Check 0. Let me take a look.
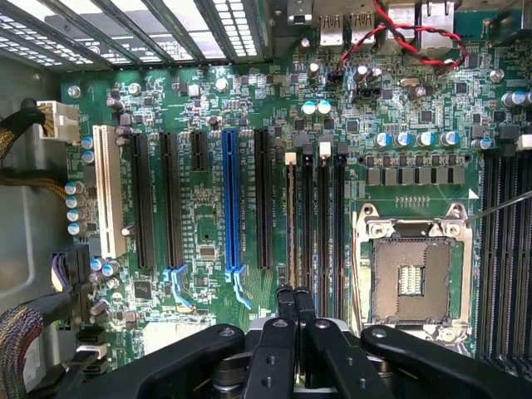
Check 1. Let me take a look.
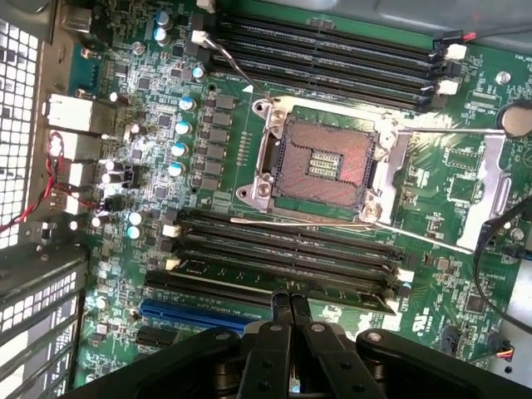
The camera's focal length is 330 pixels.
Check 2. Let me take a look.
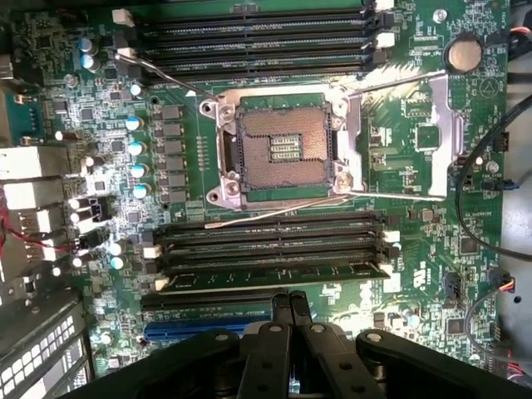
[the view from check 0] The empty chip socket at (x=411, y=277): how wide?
Approximately 47mm.
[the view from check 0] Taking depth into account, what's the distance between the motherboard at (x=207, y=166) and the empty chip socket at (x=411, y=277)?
Approximately 153mm.
